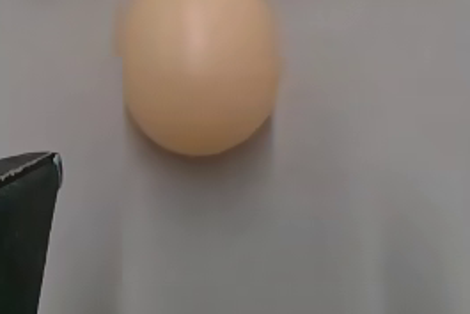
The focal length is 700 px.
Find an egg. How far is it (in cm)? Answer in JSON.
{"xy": [197, 55], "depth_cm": 15.2}
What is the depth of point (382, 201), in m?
0.18
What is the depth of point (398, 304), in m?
0.17
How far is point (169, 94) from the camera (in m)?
0.15
